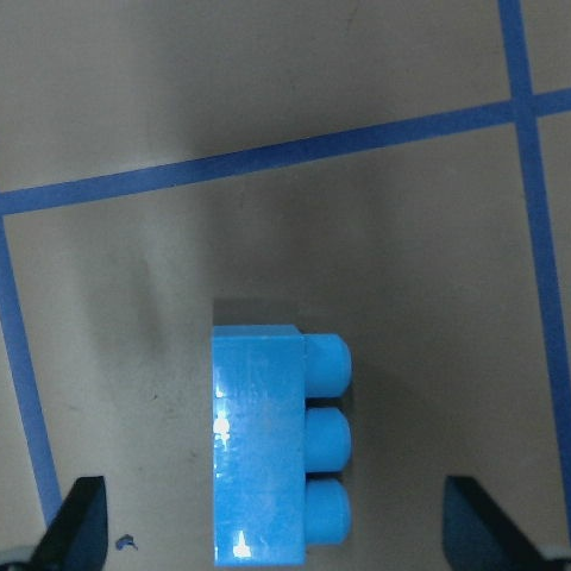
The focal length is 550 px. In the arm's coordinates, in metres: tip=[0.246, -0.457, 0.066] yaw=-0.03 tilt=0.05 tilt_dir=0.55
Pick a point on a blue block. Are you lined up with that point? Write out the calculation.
Blue block: pixel (263, 457)
Going straight down, the gripper lands at: (266, 438)
Offset right in the image ~ -0.001 m
Offset up in the image ~ -0.007 m
Image right, in the arm's axes = (cos(yaw), sin(yaw)) = (cos(-0.03), sin(-0.03)) = (1.000, -0.030)
Image up, in the arm's axes = (-sin(yaw), cos(yaw)) = (0.030, 1.000)
Move = offset right * image right + offset up * image up = -0.001 * (1.000, -0.030) + (-0.007) * (0.030, 1.000) = (-0.001, -0.007) m
New position = tip + move = (0.246, -0.457) + (-0.001, -0.007) = (0.245, -0.464) m
Length of the move = sqrt((-0.001)**2 + (-0.007)**2) = 0.007 m
Lined up (within 0.02 m)? 0.007 < 0.02, so yes
